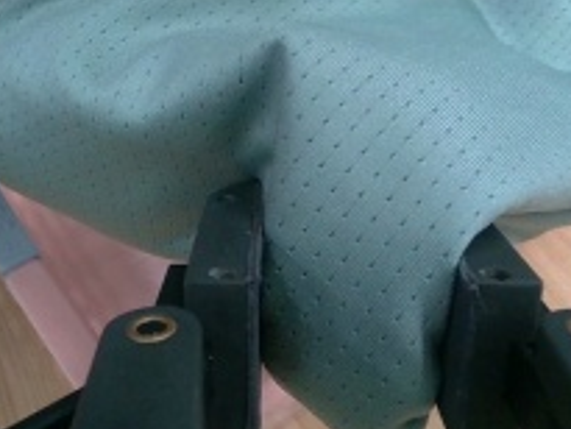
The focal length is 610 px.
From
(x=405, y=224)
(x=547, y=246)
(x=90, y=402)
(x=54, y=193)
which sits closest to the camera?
(x=90, y=402)

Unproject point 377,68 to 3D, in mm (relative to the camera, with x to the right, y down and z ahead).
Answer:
(13, -21, 85)

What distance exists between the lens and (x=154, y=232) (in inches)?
4.34

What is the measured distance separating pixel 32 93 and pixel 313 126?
47 mm

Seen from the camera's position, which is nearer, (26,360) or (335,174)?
(335,174)

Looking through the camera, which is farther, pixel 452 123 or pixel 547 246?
pixel 547 246

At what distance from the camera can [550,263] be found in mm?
294

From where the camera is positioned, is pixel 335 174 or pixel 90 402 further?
pixel 335 174

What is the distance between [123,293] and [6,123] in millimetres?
154

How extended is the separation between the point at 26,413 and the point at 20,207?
0.091 meters

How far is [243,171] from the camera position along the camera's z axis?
9.7 centimetres

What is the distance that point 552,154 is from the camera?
89 mm

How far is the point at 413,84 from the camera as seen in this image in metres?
0.085

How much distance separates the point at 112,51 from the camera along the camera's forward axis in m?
0.096

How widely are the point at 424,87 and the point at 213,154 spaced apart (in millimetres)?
34

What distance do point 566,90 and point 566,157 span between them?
0.047 ft

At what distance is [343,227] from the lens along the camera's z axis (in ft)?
0.270

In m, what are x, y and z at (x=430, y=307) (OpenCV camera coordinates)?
(0.019, 0.012, 0.081)

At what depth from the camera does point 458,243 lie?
0.080 m

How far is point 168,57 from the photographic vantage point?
0.307ft

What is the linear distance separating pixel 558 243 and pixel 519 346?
252mm

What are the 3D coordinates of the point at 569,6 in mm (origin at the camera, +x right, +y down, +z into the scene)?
(53, -39, 112)

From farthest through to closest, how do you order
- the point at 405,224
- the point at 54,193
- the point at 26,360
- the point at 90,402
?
1. the point at 26,360
2. the point at 54,193
3. the point at 405,224
4. the point at 90,402
